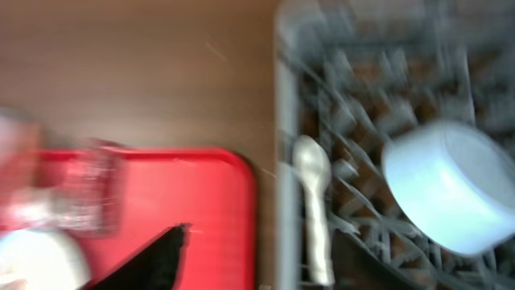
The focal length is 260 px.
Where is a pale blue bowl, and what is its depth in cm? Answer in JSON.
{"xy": [442, 185], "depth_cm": 20.7}
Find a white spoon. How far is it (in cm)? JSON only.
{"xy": [314, 202], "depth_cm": 30.0}
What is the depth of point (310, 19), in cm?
27.1
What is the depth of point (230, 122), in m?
0.369
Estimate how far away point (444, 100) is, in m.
0.314
